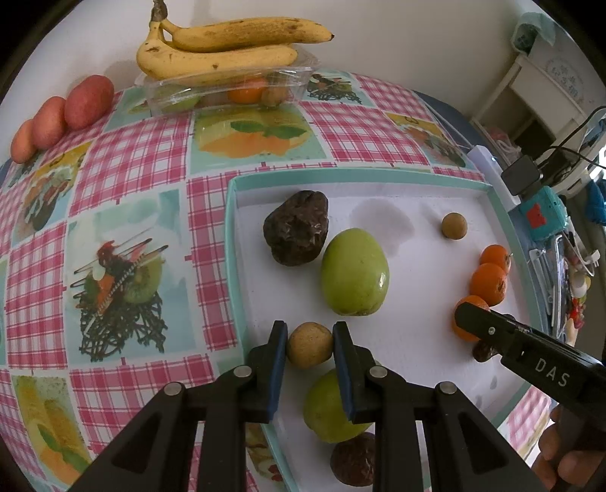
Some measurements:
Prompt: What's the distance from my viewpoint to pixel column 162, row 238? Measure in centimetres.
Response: 13.7 cm

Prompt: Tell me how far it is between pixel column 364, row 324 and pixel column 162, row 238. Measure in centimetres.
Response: 14.8 cm

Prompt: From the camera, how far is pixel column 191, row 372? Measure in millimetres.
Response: 115 mm

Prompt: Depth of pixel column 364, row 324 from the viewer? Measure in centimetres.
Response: 14.4 cm

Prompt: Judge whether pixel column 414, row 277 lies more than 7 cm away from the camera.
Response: Yep

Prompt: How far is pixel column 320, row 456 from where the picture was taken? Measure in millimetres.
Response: 109 mm

